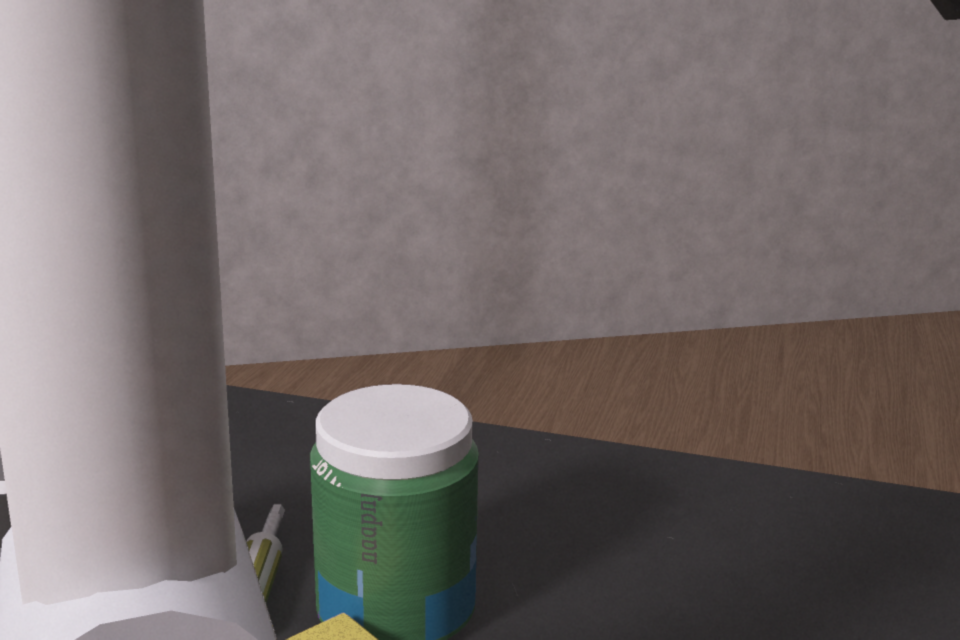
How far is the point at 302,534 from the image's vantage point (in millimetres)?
680

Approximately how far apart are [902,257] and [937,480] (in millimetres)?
1012

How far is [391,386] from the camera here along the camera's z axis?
0.603 meters

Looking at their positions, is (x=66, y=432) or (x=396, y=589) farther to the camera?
(x=396, y=589)

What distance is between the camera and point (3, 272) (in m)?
0.272

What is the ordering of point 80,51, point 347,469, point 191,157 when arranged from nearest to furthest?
point 80,51 < point 191,157 < point 347,469

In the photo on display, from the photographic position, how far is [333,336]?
3.114 m

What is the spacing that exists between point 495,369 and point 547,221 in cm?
41.4

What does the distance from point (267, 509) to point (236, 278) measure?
2.353 m

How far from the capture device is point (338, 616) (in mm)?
561

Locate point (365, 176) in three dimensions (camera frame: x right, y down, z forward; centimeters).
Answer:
(-28.7, -35.9, 297.3)

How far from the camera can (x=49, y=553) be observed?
300 mm

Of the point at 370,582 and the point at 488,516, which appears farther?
the point at 488,516

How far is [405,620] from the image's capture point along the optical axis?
56.9cm

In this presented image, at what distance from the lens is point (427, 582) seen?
564mm

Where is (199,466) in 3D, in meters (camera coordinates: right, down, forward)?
(-0.072, 0.038, 0.305)

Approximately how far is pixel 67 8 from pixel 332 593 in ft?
1.257

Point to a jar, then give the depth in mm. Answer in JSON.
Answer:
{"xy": [396, 512], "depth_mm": 545}
